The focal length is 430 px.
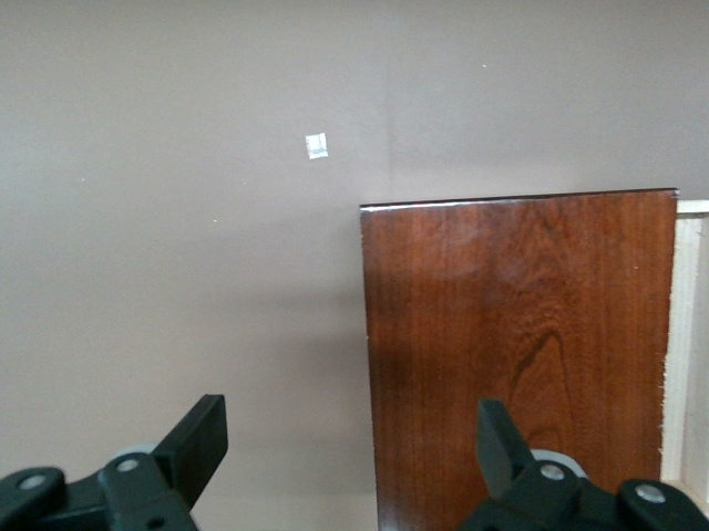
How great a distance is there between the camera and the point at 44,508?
0.315ft

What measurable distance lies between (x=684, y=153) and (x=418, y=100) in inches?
13.27

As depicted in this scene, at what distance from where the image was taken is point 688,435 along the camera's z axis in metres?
0.463

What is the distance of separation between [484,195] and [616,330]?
24.6 centimetres

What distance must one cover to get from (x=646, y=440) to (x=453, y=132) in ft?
1.265

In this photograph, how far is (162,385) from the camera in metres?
0.613

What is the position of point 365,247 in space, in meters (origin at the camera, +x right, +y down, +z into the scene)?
(0.006, -0.019, 0.356)

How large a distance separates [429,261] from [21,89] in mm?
573

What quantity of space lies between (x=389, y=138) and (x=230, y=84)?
0.210m

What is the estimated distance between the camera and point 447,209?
0.348 m

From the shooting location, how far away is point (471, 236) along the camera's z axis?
351 millimetres

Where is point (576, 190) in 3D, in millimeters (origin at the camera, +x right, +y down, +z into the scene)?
(278, -101, 543)

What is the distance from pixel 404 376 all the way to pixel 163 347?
39.0cm

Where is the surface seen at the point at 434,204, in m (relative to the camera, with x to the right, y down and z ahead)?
(0.062, -0.054, 0.348)

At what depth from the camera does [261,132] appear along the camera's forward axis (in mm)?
544

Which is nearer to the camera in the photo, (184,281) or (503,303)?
(503,303)

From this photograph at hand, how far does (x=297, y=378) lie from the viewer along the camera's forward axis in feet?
1.973

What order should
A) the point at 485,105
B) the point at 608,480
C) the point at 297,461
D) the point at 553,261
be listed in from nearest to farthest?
1. the point at 553,261
2. the point at 608,480
3. the point at 485,105
4. the point at 297,461

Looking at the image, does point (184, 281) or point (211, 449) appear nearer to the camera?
point (211, 449)

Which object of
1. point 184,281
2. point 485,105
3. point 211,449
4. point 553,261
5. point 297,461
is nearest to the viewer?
point 211,449

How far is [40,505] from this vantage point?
0.315ft

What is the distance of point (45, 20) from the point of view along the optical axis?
531 millimetres

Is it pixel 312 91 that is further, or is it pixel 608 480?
pixel 312 91
